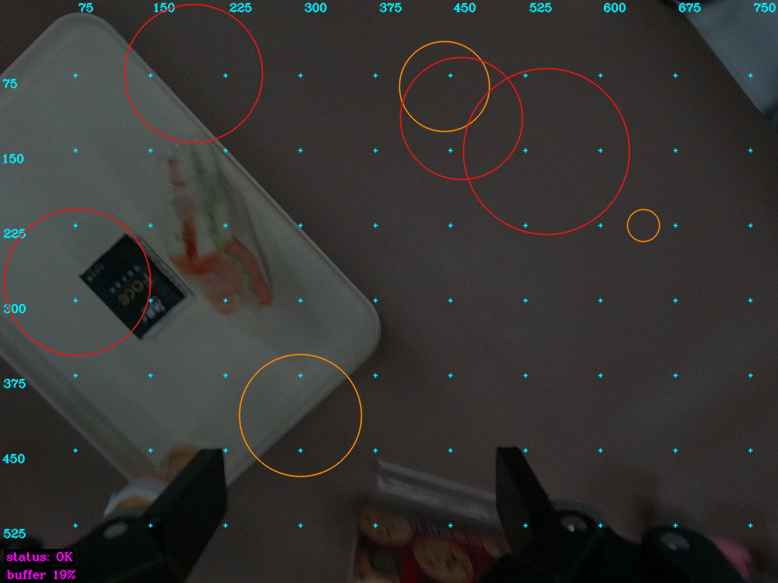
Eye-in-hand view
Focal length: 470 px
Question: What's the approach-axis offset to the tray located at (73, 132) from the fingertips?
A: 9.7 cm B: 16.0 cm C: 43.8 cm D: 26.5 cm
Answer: D: 26.5 cm

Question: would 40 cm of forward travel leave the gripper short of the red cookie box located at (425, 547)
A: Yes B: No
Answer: B: No

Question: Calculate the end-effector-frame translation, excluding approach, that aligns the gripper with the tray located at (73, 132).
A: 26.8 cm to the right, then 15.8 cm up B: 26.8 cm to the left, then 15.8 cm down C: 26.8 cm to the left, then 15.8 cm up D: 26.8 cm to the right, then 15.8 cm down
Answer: C: 26.8 cm to the left, then 15.8 cm up

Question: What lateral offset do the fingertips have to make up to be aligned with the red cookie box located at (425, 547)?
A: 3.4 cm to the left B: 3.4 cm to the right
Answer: B: 3.4 cm to the right

